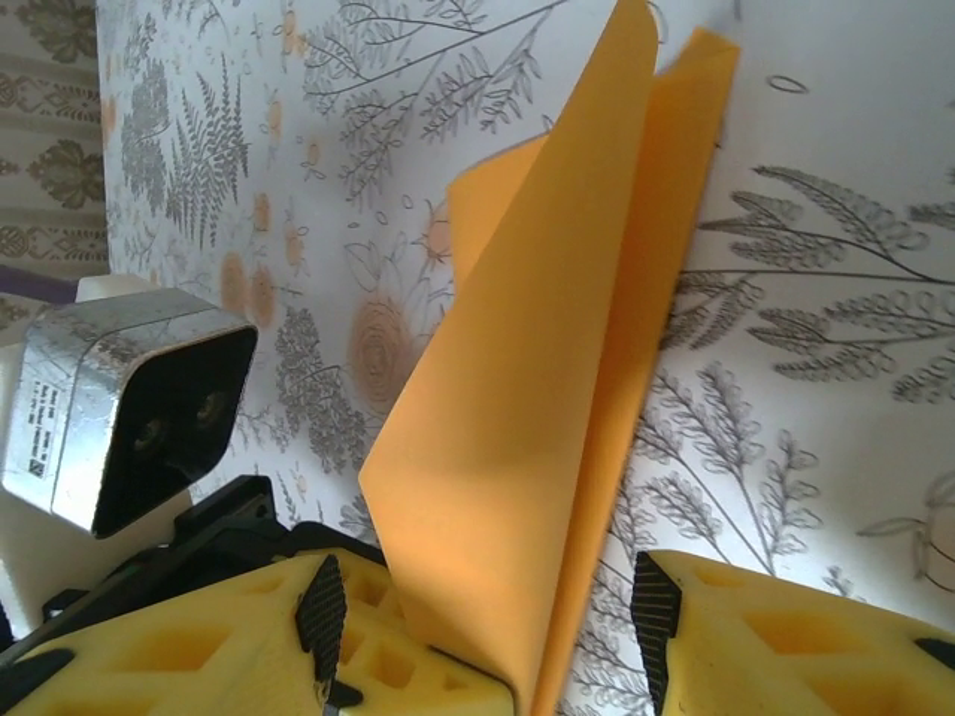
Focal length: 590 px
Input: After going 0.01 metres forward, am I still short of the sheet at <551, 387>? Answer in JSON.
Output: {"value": true}
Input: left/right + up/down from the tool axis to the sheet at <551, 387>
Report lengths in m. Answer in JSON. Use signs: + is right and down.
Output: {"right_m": 0.012, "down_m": -0.022}
